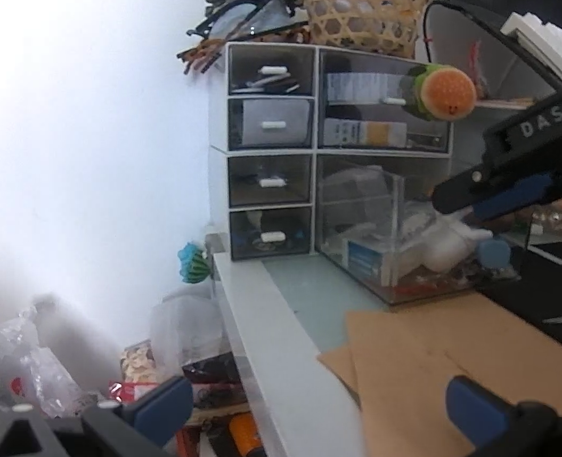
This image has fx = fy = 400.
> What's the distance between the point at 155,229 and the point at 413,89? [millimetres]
Approximately 325mm
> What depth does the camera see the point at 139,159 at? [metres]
Approximately 0.437m
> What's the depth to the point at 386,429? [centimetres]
Approximately 13.9cm
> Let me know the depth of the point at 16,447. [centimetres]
Approximately 6.6cm
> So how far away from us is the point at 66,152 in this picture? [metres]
Approximately 0.413m
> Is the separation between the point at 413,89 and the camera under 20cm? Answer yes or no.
No
